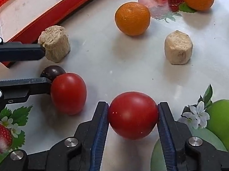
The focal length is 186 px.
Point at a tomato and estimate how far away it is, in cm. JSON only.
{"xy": [133, 114], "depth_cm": 10.3}
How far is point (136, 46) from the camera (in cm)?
18.2
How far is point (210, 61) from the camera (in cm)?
15.6
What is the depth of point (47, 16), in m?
0.20
